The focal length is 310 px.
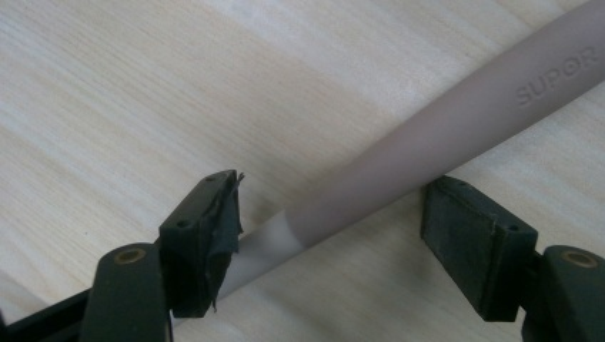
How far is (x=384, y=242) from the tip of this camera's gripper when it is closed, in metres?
0.03

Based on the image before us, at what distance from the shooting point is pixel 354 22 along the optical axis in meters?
0.11

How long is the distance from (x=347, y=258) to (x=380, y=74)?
0.221 ft

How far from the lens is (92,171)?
0.12m

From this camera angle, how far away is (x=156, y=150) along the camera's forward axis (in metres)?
0.12

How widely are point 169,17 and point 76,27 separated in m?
0.04

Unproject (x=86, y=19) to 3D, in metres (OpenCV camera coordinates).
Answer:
(-0.083, -0.058, 0.118)

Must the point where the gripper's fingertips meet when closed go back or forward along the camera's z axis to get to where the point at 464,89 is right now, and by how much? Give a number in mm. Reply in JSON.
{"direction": "back", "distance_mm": 19}

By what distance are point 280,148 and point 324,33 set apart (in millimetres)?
44

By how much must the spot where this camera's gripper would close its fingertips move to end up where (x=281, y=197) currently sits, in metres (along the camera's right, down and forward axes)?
(-0.016, 0.003, 0.003)

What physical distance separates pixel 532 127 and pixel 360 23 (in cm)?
6.9

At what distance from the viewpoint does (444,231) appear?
8.2 centimetres

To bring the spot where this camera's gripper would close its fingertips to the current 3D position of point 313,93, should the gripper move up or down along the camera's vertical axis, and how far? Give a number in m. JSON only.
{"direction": "up", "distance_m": 0.034}

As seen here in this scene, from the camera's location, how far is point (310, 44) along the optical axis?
110 millimetres

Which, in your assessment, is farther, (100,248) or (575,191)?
(100,248)

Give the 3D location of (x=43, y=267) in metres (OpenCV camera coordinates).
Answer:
(-0.108, 0.041, 0.129)

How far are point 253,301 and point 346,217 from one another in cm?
5.3

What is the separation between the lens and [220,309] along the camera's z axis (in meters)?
0.12

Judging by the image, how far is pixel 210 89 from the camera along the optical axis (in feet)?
0.38

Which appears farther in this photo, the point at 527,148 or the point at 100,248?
the point at 100,248

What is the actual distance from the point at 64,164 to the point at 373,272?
0.13 meters

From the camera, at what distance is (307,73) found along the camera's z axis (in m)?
0.11

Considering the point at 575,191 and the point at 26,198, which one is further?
the point at 26,198

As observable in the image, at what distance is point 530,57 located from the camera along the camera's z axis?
0.09m

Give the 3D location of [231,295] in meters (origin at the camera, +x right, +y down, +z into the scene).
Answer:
(-0.027, 0.049, 0.121)
